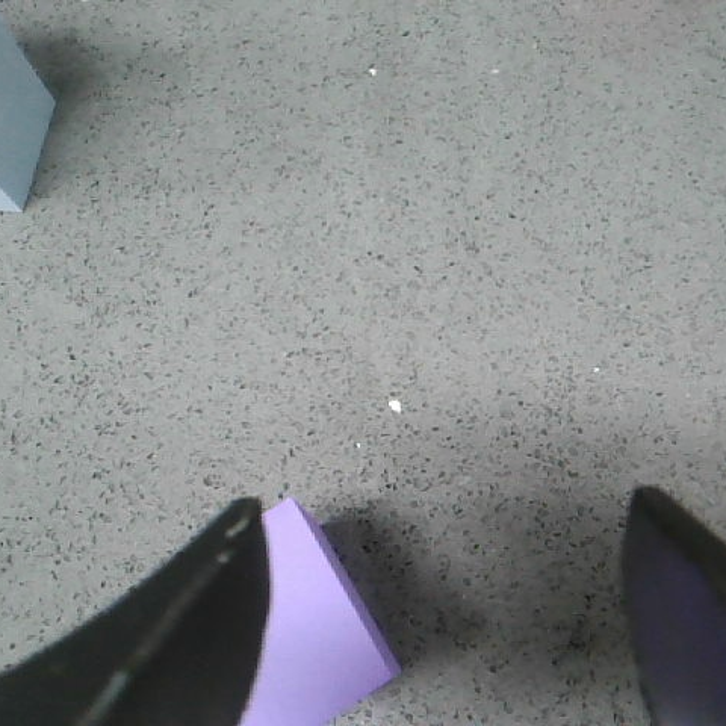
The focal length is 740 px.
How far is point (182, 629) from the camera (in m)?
0.08
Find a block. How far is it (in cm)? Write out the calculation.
Pixel: (8, 102)
Endpoints: (10, 35), (10, 209)
Span in the image = 209 - 35 = 174 px
Actual span ≈ 7.1 cm
Depth = focal length * actual span / span in the image = 740 * 7.1 / 174 = 30.2 cm
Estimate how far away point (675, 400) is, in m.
0.30
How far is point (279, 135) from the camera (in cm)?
34.7
